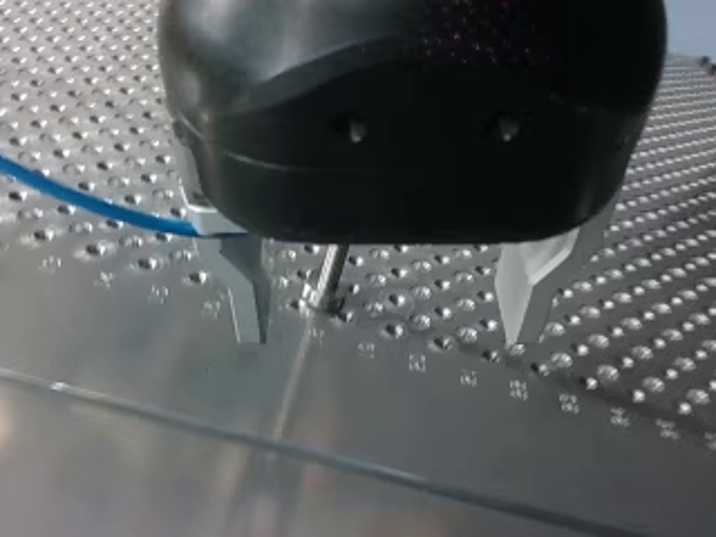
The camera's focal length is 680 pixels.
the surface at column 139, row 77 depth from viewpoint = 38.8 cm
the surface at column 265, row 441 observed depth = 21.1 cm
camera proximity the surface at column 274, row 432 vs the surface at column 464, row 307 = The surface at column 274, row 432
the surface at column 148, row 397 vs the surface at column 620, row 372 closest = The surface at column 148, row 397
